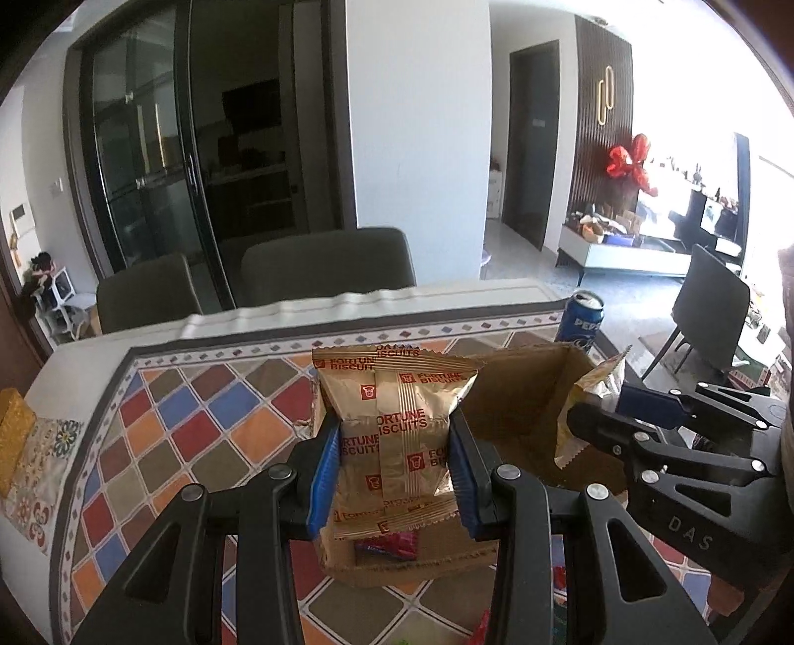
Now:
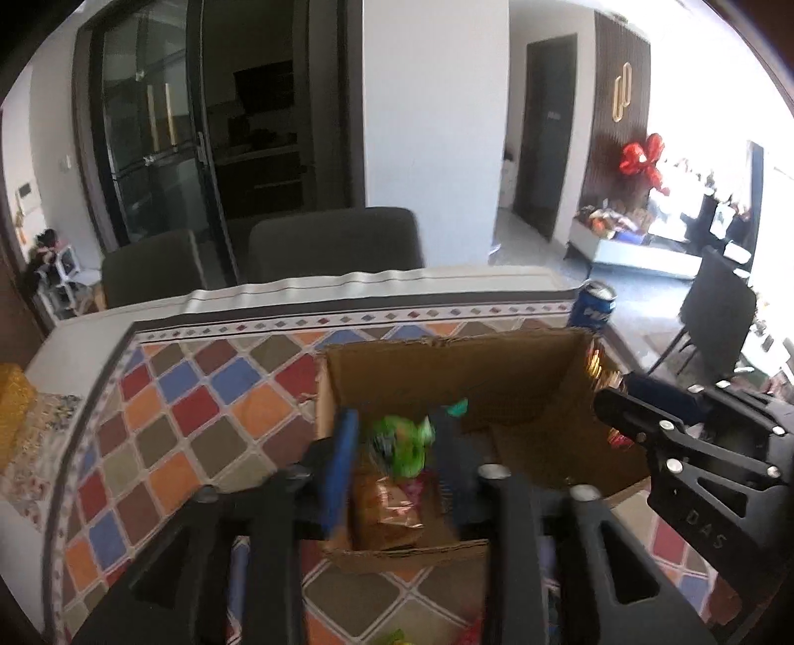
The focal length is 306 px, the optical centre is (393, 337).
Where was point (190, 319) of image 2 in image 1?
[187, 344]
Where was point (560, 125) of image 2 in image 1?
[545, 132]
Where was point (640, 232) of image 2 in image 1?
[630, 235]
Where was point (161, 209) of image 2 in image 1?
[154, 232]
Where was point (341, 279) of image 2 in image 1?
[333, 300]
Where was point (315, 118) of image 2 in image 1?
[303, 138]
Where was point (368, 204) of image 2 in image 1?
[358, 224]
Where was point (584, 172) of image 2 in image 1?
[571, 178]
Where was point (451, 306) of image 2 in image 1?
[443, 324]
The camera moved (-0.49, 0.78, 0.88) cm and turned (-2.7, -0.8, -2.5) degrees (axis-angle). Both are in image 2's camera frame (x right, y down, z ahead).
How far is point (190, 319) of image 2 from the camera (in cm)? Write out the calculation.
Match in image 1: (187, 344)
Lens distortion: too large to triangulate
Depth by eye: about 49.6 cm
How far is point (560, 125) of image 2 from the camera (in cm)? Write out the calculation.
Match in image 1: (545, 132)
Lens distortion: too large to triangulate
Depth by eye: about 203.8 cm
